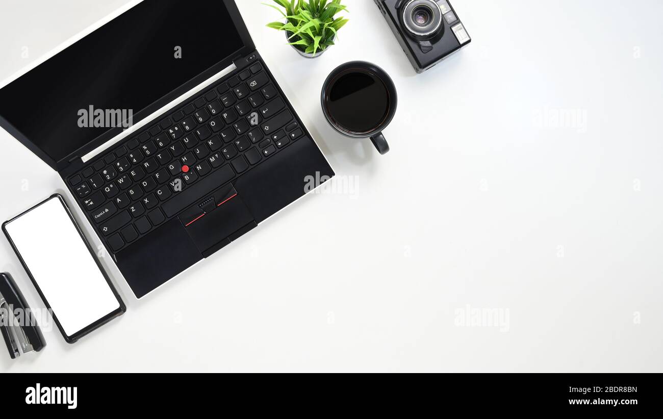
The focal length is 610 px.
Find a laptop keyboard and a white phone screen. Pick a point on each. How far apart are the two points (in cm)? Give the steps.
Laptop keyboard: pixel (185, 155), depth ≈ 73.7 cm
White phone screen: pixel (61, 265), depth ≈ 76.2 cm
Offset across the image ≈ 20.9 cm
Depth offset = 76.2 − 73.7 = 2.5 cm
Distance = √(offset across the image² + depth offset²) = √(20.9² + 2.5²) = 21.0 cm
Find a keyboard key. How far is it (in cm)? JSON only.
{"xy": [198, 190], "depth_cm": 74.4}
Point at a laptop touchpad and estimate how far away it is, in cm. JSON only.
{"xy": [218, 221], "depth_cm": 75.5}
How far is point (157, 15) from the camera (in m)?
0.615
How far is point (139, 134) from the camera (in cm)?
73.7
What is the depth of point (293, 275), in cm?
78.6
